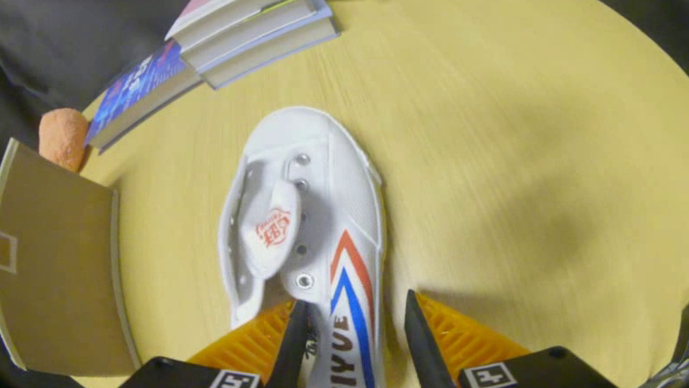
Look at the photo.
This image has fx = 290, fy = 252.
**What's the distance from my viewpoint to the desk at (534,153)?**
17.4 cm

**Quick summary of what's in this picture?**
A wrist camera view of a white sneaker without laces on a light wood-look table, with gripper fingers at the bottom and books and a brown box around it.

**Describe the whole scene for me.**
A white canvas shoe with red and blue stripes sits on a light yellowish wood-look table, with its heel end down by the black and orange gripper fingers. Several books are at the top left, with a rounded orange object near them and a brown box-like item at the left edge. The background past the table is dark.

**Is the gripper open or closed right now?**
Open

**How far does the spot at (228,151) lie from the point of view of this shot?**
25.7 cm

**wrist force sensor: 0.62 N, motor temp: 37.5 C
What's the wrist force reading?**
0.62 N

